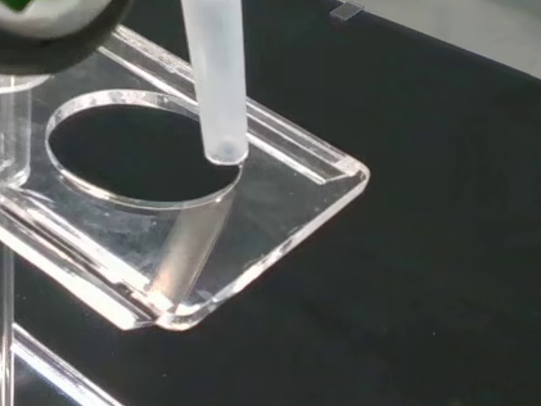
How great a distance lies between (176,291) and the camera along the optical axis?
0.493ft

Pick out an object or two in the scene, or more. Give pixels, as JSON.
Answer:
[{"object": "funnel", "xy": [219, 75]}]

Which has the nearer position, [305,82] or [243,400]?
[243,400]

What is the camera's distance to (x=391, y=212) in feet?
1.654

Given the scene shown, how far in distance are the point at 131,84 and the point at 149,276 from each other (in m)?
0.072

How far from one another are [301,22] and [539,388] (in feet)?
1.372

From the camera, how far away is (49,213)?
0.160m

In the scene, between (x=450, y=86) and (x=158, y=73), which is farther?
(x=450, y=86)

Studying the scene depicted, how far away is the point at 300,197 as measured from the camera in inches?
7.18

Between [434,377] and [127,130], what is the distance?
0.860ft

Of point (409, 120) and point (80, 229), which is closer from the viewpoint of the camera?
point (80, 229)

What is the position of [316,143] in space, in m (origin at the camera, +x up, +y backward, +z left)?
(0.016, -0.202, -0.012)

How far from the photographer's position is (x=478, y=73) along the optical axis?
70.3cm

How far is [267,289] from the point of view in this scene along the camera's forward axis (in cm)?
42.4

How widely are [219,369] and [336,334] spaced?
0.222 feet

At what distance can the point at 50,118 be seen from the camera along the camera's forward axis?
18.5cm

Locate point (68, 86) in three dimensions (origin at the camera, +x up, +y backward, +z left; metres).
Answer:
(0.029, -0.198, 0.050)

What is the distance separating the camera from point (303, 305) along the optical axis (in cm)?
42.0
